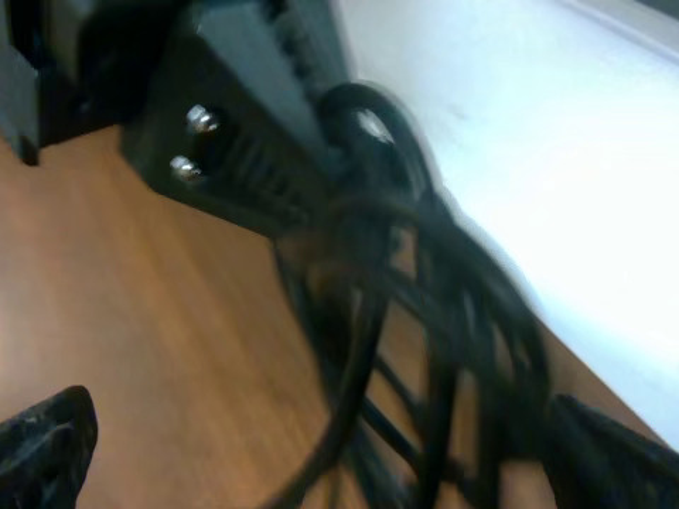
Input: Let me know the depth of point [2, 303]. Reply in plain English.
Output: Somewhere near 480 mm.
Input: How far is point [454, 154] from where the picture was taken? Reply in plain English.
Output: I'd estimate 756 mm.
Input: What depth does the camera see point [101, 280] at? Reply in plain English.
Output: Close to 536 mm.
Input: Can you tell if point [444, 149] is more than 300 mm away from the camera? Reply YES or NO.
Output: YES
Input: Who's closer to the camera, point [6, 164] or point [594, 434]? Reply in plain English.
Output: Pretty sure it's point [594, 434].
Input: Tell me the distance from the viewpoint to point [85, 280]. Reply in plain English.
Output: Its depth is about 530 mm.
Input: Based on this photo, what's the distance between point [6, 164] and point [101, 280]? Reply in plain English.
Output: About 261 mm apart.
